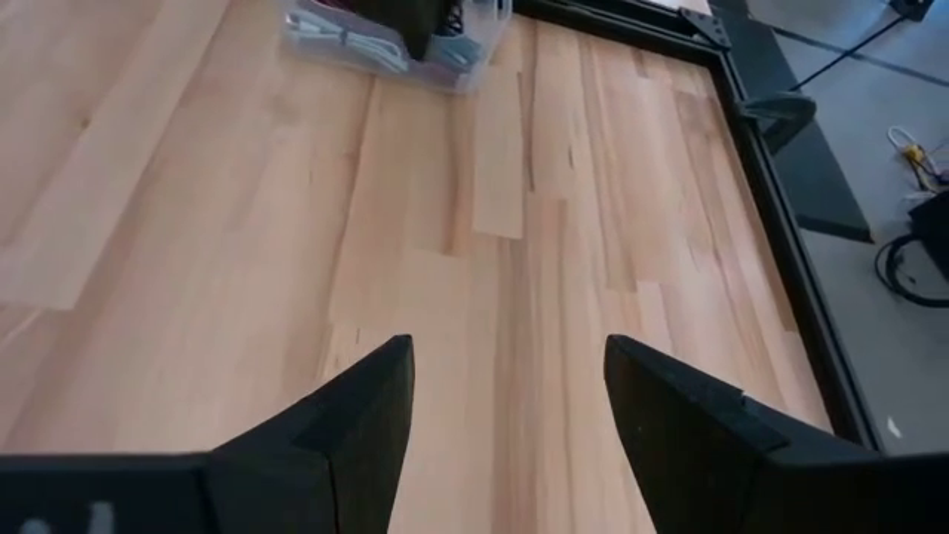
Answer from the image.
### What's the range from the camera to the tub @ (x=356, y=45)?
~0.424 m

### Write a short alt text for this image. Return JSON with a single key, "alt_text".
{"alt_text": "View past two black gripper fingers over a light wooden tabletop, with a clear plastic container of items at the top edge and cables on the grey floor to the right."}

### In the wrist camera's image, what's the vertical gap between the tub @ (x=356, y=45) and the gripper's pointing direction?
0.094 m up

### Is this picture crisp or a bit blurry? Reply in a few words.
A bit blurry

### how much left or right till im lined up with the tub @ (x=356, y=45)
0.114 m left

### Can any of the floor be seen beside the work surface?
Yes, some grey floor is visible on the right.

